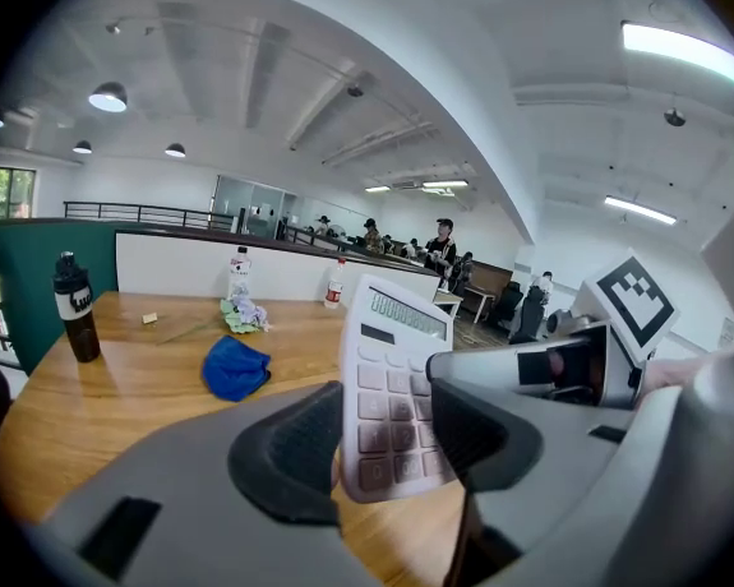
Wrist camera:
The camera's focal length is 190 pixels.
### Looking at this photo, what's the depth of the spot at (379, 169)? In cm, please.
I'd estimate 486.2 centimetres.

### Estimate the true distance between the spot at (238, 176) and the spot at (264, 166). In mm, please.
Best guess: 775 millimetres.

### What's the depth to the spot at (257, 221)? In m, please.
Close to 4.944 metres.

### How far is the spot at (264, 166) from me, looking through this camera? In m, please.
Depth: 4.378 metres.

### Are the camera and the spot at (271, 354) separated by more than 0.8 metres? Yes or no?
no

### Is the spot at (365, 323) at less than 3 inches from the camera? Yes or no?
no

